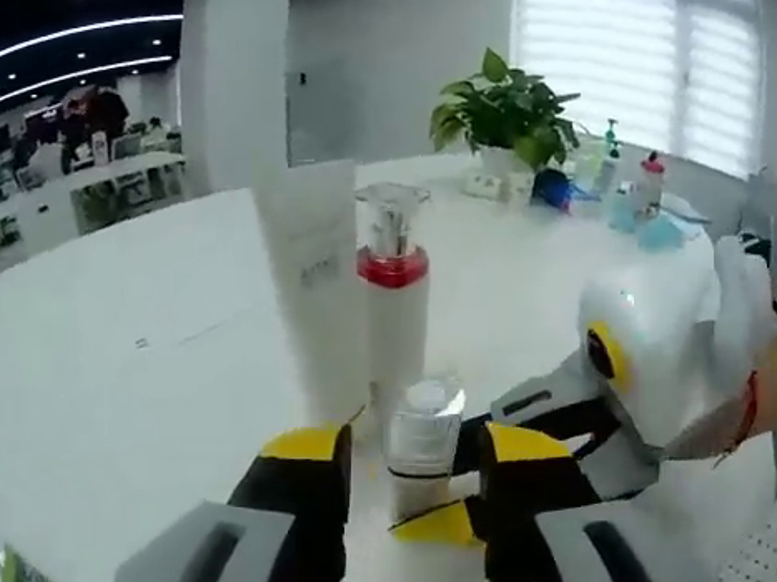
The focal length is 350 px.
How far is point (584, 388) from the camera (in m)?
0.153
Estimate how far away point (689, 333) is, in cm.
9.0
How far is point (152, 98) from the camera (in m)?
3.678
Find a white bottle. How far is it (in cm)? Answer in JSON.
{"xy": [391, 265], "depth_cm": 19.4}
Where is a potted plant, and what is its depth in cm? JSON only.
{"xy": [503, 108], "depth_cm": 76.2}
